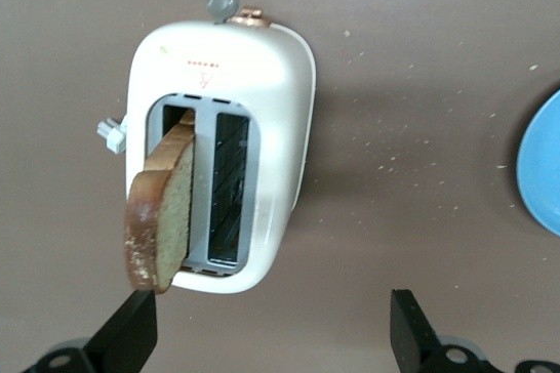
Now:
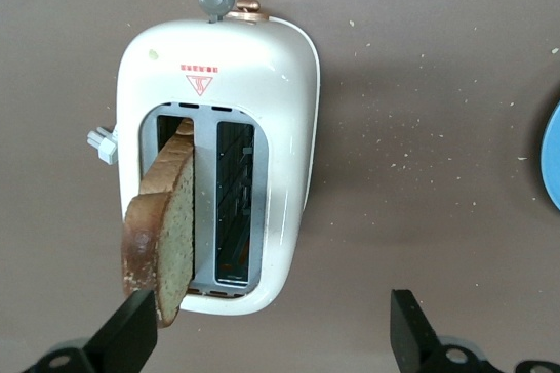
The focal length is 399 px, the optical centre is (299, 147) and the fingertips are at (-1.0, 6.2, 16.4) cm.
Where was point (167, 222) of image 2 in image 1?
[166, 196]
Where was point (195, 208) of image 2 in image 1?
[192, 191]
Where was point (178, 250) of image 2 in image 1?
[175, 226]
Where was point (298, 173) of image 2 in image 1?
[289, 164]
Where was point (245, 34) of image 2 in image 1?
[247, 35]
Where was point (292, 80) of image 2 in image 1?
[288, 79]
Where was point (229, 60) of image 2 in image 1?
[230, 58]
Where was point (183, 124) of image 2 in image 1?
[186, 115]
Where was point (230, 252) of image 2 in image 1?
[223, 236]
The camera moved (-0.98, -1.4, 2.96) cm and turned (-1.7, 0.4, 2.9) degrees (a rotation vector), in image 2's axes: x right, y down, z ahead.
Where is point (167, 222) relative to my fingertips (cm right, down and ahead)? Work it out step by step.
In image 1: (166, 196)
Lens distortion: small
With the camera's turn undone = (166, 196) rotated by (1.7, -0.4, -2.9) degrees = (166, 191)
Parallax in y = 191 - 222 = -31 px
Pixels from centre = 191 - 147 = 44 px
Depth = (focal length * move down - pixels from centre * move ahead) / parallax = (399 * (-1.4) - 44 * 2.96) / (-31) = (-558.6 - 130.24) / (-31) = -688.84 / (-31) = 22.2 cm
Right of the camera = (x - centre x) * depth / focal length = (167 - 299) * 22.2 / 399 = -7.3 cm
Down from the camera = (y - centre y) * depth / focal length = (222 - 147) * 22.2 / 399 = 4.2 cm
From the fingertips = (right, down, depth) - fingertips = (-7.3, 4.2, 22.2) - (-1.0, 6.2, 16.4) = (-6.3, -2.0, 5.8) cm
Is that point where the fingertips would close? no
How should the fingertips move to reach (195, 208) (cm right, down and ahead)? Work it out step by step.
In image 1: (192, 191)
Lens distortion: small
With the camera's turn undone = (192, 191) rotated by (1.7, -0.4, -2.9) degrees = (191, 185)
Parallax in y = 185 - 208 = -23 px
Pixels from centre = 185 - 147 = 38 px
Depth = (focal length * move down - pixels from centre * move ahead) / parallax = (399 * (-1.4) - 38 * 2.96) / (-23) = (-558.6 - 112.48) / (-23) = -671.08 / (-23) = 29.2 cm
Right of the camera = (x - centre x) * depth / focal length = (195 - 299) * 29.2 / 399 = -7.6 cm
Down from the camera = (y - centre y) * depth / focal length = (208 - 147) * 29.2 / 399 = 4.5 cm
From the fingertips = (right, down, depth) - fingertips = (-7.6, 4.5, 29.2) - (-1.0, 6.2, 16.4) = (-6.6, -1.7, 12.8) cm
Is that point where the fingertips would close? no
